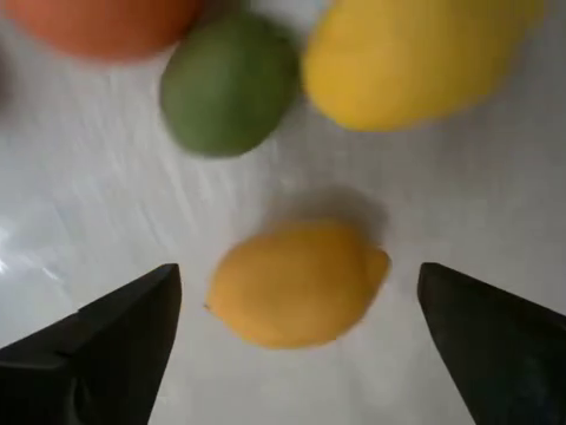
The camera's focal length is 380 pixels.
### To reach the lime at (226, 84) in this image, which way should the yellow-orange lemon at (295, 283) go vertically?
Up.

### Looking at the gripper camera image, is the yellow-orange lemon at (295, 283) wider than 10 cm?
No.

